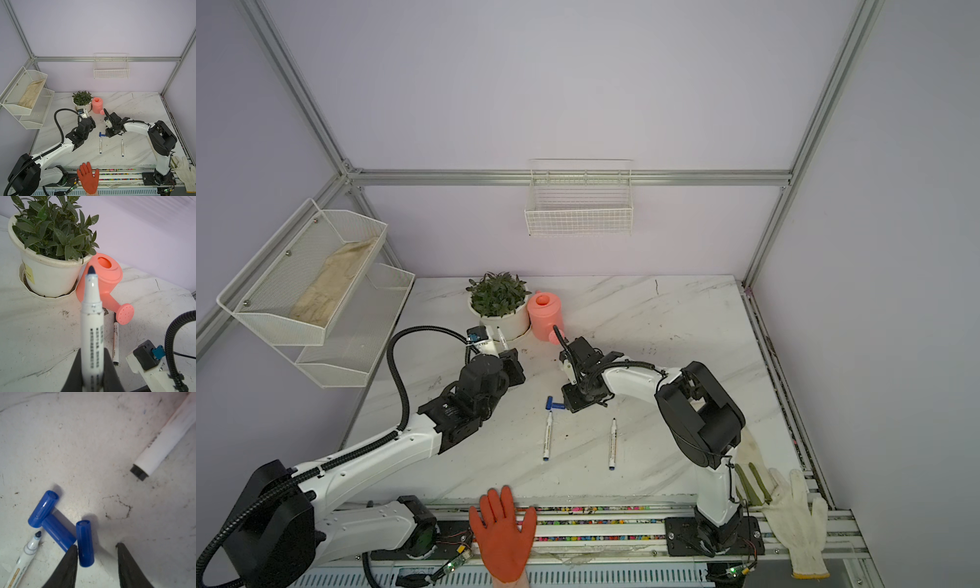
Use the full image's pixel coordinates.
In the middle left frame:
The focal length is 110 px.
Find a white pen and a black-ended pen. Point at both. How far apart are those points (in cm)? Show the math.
White pen: pixel (92, 331), depth: about 5.7 cm
Black-ended pen: pixel (116, 340), depth: about 29.5 cm
Gap across the image: about 11.7 cm
Depth gap = 29.5 - 5.7 = 23.8 cm
Distance = sqrt(gap across the image^2 + depth gap^2) = sqrt(11.7^2 + 23.8^2) = 26.5 cm
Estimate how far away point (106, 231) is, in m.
0.441
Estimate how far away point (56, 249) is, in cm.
18.6
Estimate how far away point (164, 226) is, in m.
0.420
